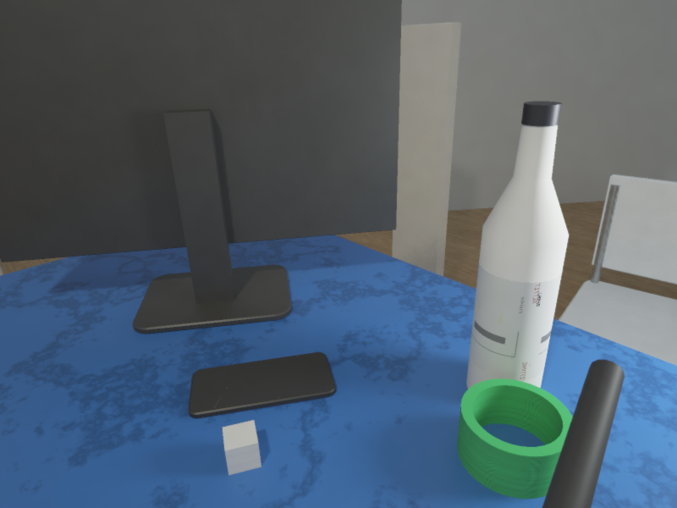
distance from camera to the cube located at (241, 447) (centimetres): 41.4
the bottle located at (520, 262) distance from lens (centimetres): 41.8
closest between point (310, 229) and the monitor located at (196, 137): monitor located at (196, 137)
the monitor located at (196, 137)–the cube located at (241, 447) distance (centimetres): 37.8
